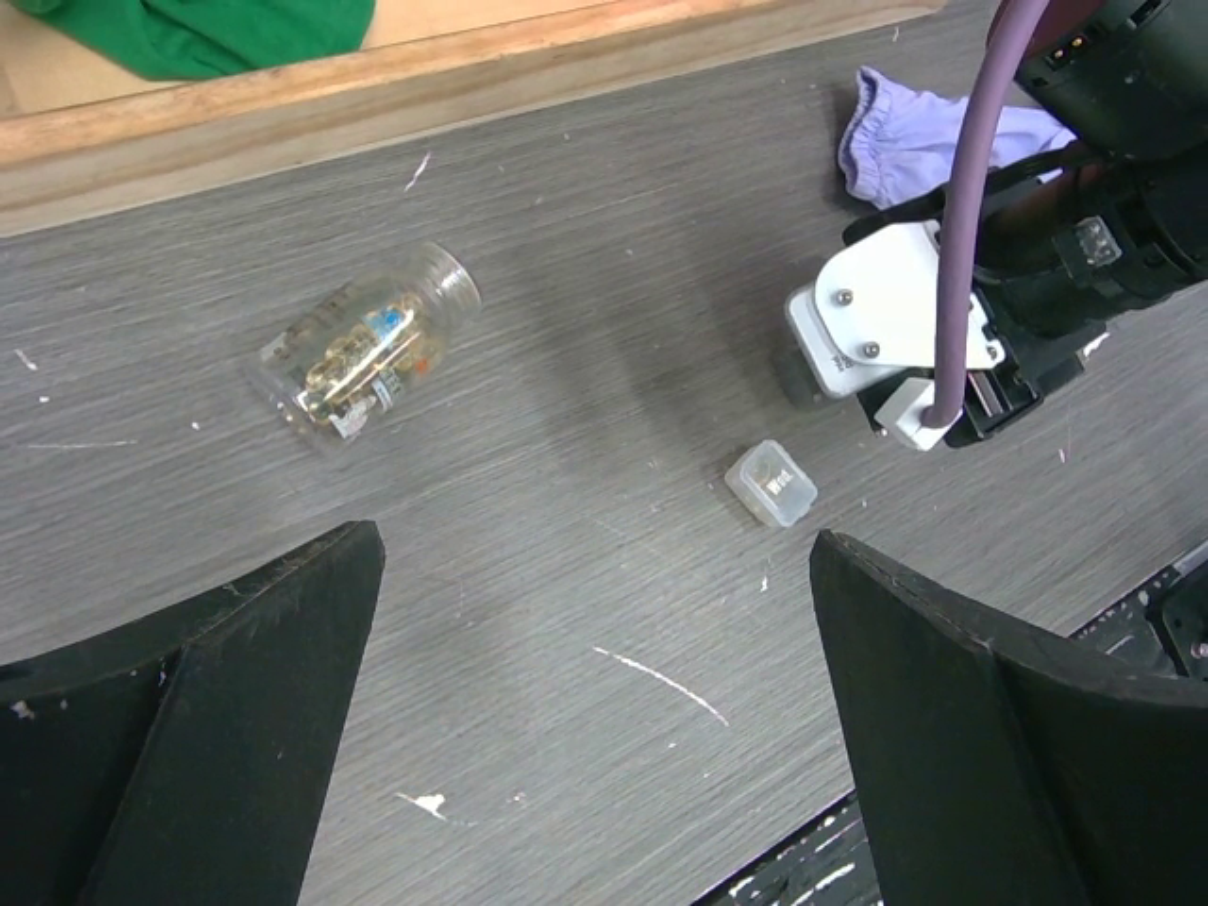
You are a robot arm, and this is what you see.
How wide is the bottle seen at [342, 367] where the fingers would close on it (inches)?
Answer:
1.9 in
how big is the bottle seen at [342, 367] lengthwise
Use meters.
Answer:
0.096 m
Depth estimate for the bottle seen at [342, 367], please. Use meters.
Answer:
0.287 m
